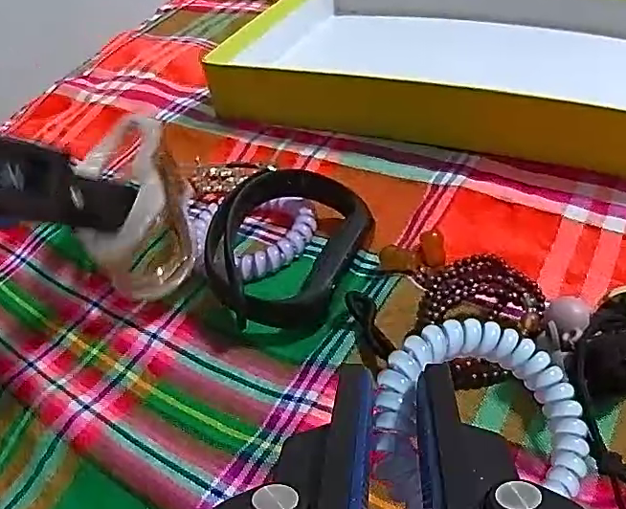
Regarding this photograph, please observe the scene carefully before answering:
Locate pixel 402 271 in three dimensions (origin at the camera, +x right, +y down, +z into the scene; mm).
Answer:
(31, 6, 203)

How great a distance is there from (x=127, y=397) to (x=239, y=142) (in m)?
0.143

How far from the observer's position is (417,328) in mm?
182

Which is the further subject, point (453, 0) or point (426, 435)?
point (453, 0)

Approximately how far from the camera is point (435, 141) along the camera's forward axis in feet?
0.823

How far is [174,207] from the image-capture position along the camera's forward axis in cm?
21.1

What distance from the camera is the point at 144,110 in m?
0.325

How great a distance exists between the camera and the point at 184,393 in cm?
18.9

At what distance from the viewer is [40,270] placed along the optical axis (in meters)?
0.249

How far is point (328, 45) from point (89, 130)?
155 mm

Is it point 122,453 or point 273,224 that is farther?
point 273,224

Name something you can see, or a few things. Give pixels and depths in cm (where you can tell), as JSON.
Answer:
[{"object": "lilac coil tie", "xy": [277, 244]}, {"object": "shallow yellow box", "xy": [488, 130], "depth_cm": 23.3}, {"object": "pale blue coil tie", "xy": [536, 367]}]

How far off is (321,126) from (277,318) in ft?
0.404

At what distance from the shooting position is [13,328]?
0.730 feet

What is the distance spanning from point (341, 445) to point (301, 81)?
8.10 inches

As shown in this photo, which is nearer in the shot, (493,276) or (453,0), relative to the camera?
(493,276)

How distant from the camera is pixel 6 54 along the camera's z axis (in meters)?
0.868

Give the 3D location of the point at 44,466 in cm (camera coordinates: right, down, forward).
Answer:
(-9.0, 7.0, 17.2)
